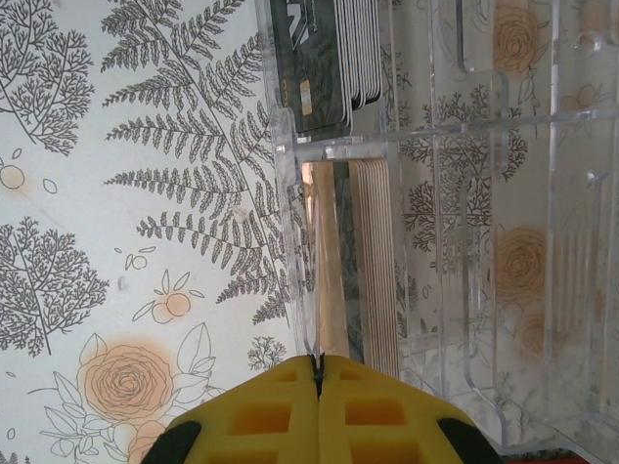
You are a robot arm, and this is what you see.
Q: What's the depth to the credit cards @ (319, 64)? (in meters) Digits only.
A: 0.12
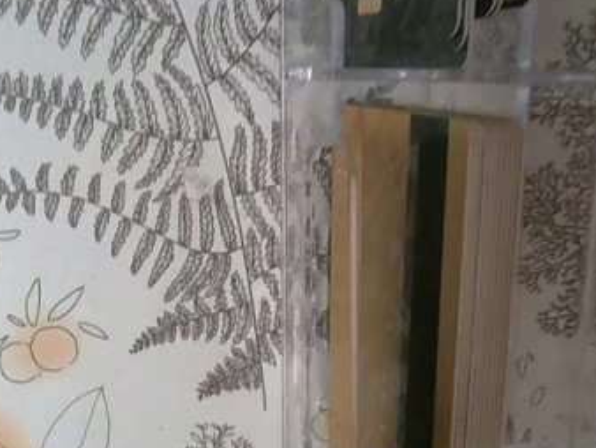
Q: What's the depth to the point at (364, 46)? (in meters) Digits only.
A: 0.13
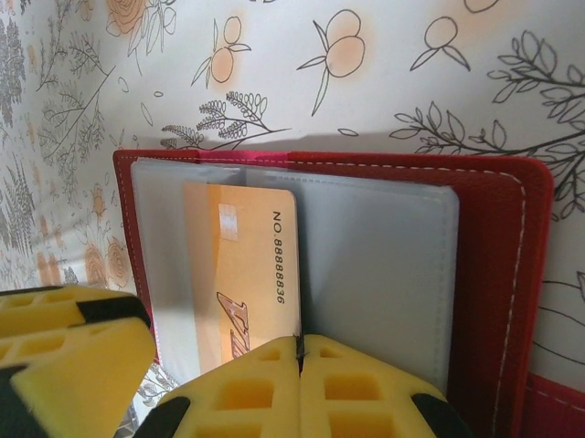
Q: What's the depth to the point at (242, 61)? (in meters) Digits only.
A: 0.11
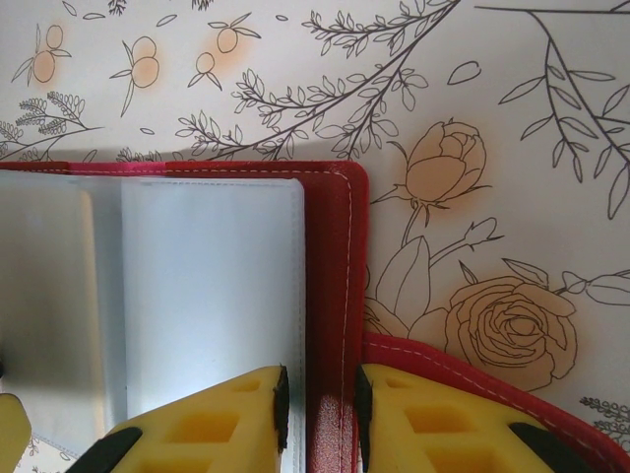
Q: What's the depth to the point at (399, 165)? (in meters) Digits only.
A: 0.09
